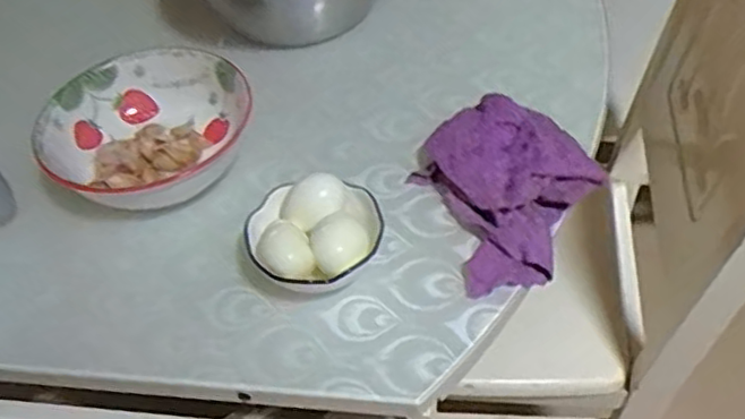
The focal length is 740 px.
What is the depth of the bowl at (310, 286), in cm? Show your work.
Edges: (243, 237), (382, 237)
Real span: about 10.5 cm
Apparent span = 382 - 243 = 139 px
Depth = focal length * real span / apparent span = 740 * 10.5 / 139 = 55.9 cm
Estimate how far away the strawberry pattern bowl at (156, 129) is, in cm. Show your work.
Edges: (33, 127), (245, 127)
Real span: about 18.5 cm
Apparent span = 245 - 33 = 212 px
Depth = focal length * real span / apparent span = 740 * 18.5 / 212 = 64.6 cm
